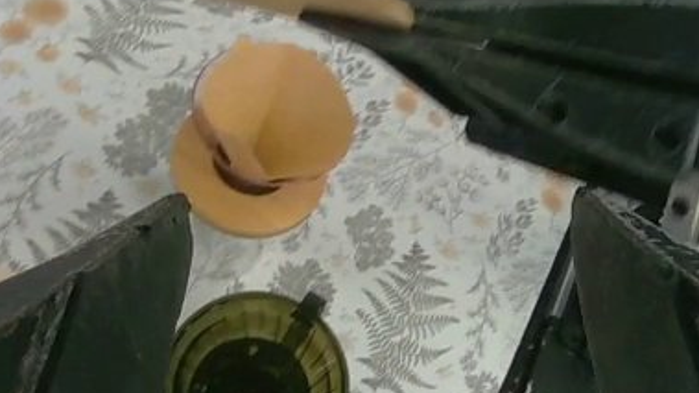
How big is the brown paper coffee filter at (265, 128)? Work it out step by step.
Actual size ≈ 14.2 cm
Opposite edges: (218, 225), (305, 50)
Apparent size = √((305 - 218)² + (225 - 50)²) = 195 px
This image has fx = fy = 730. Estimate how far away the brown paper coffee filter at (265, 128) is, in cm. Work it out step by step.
Distance from the camera = focal length · actual size / apparent size = 730 · 14.2 / 195 = 53.2 cm
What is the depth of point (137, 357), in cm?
11.6
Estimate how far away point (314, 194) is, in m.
0.560
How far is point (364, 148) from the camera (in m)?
0.783
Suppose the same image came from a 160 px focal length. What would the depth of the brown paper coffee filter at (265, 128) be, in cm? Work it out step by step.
Distance from the camera = focal length · actual size / apparent size = 160 · 14.2 / 195 = 11.7 cm
